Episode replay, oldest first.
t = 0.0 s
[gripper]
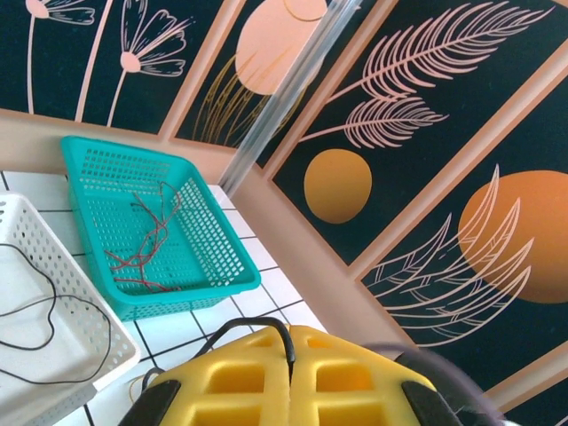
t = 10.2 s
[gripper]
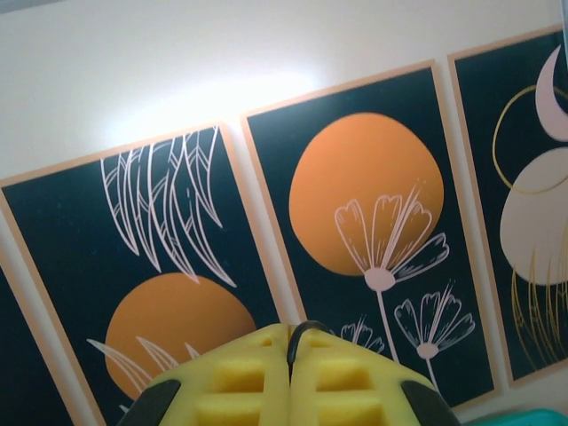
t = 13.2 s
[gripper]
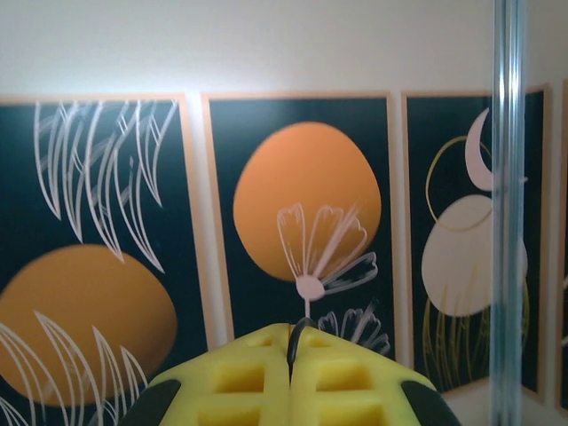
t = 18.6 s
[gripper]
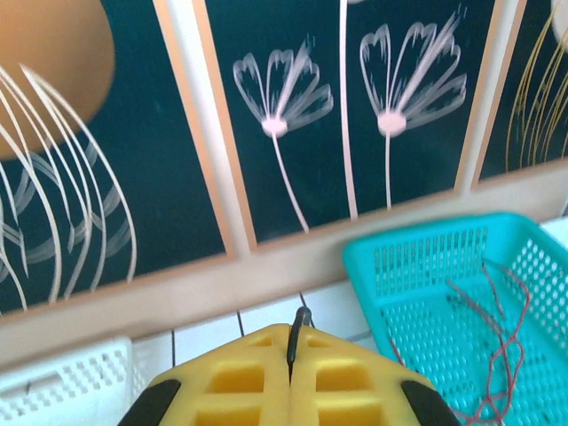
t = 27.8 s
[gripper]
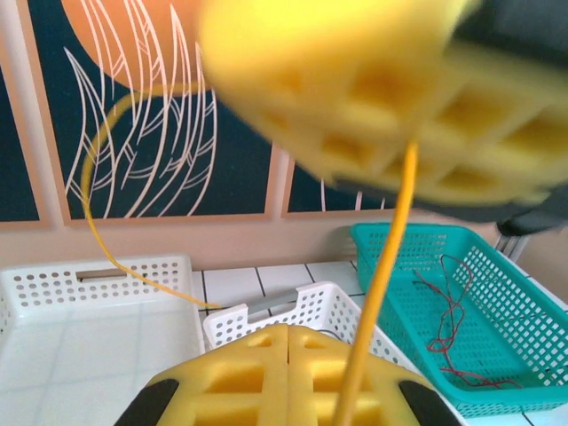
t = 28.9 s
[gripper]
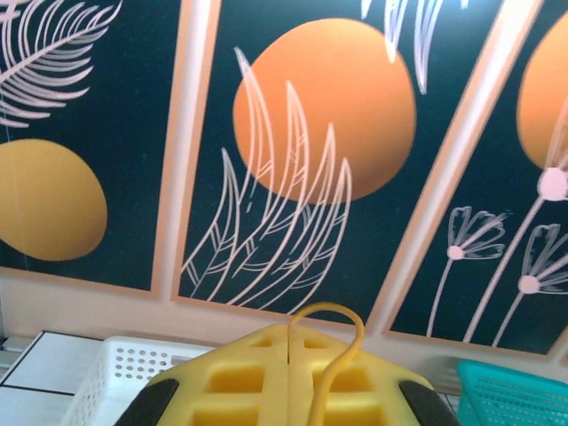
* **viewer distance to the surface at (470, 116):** 0.44 m.
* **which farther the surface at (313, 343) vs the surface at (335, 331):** The surface at (335, 331).
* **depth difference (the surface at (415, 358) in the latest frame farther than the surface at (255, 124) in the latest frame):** 0.18 m.
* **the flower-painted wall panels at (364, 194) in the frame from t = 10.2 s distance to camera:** 0.57 m.
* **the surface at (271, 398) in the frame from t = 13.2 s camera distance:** 0.06 m.
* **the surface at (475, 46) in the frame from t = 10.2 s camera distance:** 0.56 m.
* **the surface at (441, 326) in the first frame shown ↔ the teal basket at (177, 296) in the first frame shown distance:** 0.53 m.
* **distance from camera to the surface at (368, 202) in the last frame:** 0.49 m.
